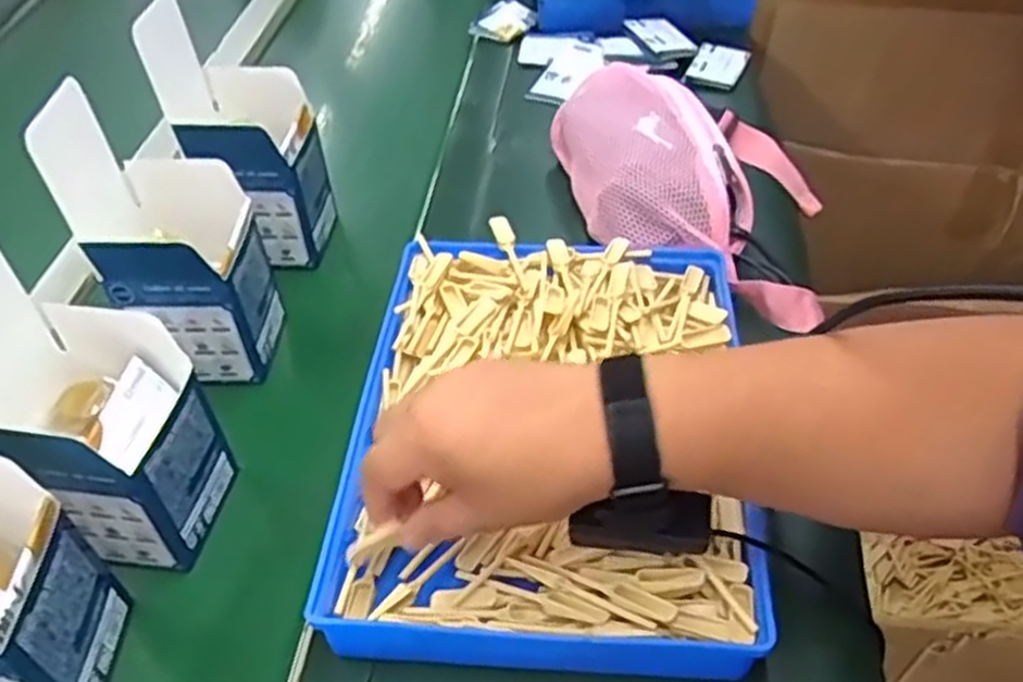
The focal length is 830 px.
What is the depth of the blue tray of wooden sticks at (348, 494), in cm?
50.8
